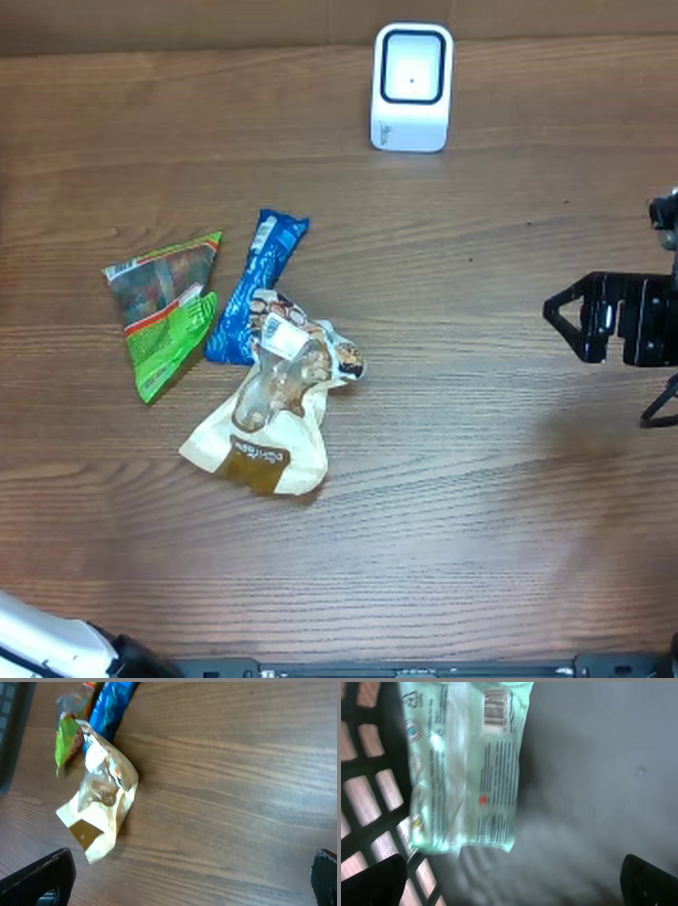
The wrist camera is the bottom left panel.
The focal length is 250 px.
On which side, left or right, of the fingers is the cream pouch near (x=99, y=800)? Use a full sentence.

For alignment with the cream pouch near (x=99, y=800), the direction of travel is left.

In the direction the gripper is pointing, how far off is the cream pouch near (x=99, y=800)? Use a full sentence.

Along the tool axis, the cream pouch near (x=99, y=800) sits beyond the tool tip by 10.5 inches.

